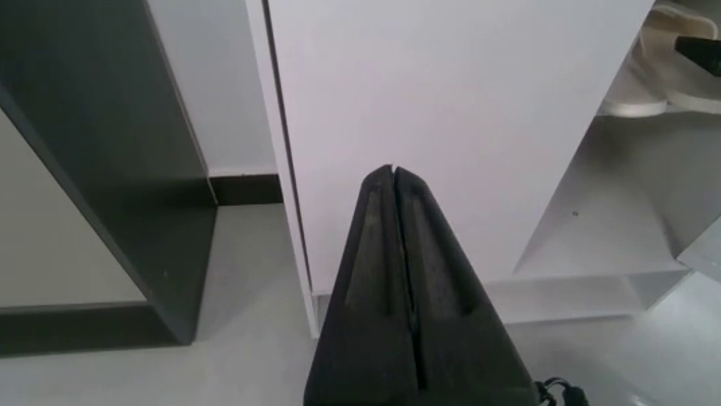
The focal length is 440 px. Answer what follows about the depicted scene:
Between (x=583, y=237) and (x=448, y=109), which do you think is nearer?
(x=448, y=109)

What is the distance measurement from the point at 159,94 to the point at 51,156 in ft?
0.740

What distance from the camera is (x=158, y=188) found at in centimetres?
54.6

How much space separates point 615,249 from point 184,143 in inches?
24.18

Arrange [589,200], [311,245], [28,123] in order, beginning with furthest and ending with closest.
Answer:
[589,200] > [311,245] > [28,123]

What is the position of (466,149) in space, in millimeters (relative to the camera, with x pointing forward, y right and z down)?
(383, 92, -46)

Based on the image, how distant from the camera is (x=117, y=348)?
0.619m

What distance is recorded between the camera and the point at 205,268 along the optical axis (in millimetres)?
708

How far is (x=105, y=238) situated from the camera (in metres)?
0.436

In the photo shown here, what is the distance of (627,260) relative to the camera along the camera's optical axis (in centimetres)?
57.1

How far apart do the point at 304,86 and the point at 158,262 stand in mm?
337

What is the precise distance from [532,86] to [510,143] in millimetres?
58

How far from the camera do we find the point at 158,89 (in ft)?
1.809

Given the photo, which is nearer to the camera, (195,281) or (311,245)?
(311,245)

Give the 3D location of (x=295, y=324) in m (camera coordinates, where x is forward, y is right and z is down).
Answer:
(0.657, -0.097, 0.181)

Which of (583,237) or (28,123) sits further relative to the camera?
(583,237)

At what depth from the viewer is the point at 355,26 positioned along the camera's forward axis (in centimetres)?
28.7

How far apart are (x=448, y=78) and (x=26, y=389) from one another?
67.7 centimetres

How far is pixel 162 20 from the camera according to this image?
0.529 metres

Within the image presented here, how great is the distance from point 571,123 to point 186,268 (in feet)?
1.704

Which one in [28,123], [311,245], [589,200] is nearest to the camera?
[28,123]

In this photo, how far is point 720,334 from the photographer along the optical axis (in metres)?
0.659

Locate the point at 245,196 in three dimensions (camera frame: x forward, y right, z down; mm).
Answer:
(783, -204, -11)
